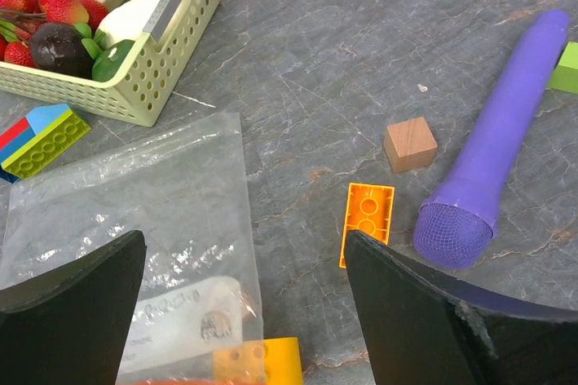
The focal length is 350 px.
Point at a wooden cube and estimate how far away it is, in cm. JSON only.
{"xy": [408, 139], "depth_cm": 27.2}
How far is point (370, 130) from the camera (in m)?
0.316
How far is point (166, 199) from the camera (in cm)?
34.4
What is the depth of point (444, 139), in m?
0.295
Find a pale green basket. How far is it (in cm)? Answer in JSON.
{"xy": [128, 98], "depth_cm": 32.8}
